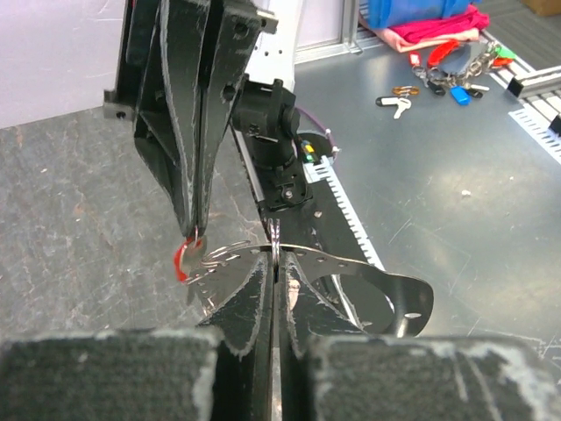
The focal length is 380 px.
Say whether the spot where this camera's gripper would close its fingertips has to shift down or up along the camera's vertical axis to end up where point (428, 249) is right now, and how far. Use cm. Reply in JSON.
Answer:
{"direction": "down", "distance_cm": 3.3}

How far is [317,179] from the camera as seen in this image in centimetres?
59.1

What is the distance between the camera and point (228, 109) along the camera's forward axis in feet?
0.694

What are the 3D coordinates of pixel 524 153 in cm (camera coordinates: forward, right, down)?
(60.0, 39.0, -9.2)

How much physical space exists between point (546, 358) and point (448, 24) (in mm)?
682

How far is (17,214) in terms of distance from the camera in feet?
1.922

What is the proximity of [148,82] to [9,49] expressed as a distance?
0.632 metres

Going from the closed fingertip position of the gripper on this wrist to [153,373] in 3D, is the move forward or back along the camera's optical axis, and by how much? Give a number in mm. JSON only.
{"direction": "back", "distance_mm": 118}

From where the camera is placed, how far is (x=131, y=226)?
0.558m

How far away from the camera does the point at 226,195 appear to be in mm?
585

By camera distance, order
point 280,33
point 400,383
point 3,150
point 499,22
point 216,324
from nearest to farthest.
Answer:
point 400,383 → point 216,324 → point 280,33 → point 3,150 → point 499,22

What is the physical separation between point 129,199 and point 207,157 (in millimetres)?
431

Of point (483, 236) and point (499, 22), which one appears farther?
point (499, 22)

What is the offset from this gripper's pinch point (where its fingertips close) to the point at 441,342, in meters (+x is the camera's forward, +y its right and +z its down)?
(-0.116, 0.016, -0.007)

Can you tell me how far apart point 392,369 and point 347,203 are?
53.5 cm

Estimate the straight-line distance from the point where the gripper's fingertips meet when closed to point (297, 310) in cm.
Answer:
6.0

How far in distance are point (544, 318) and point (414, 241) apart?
0.171m

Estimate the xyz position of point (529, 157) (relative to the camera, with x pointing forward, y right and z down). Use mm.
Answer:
(594, 394, -84)

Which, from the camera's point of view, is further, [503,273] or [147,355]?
[503,273]

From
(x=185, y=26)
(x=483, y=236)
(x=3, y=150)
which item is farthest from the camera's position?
(x=3, y=150)

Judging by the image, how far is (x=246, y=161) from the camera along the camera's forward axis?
62.0cm

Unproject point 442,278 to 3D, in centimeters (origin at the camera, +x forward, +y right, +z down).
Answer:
(47.8, 20.5, 8.6)

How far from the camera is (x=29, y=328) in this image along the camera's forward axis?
471 mm

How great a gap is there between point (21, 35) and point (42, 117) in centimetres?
16.3

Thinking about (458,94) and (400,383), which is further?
(458,94)

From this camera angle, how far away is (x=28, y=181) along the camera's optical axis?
24.69 inches

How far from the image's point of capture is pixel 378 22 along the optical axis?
795 millimetres
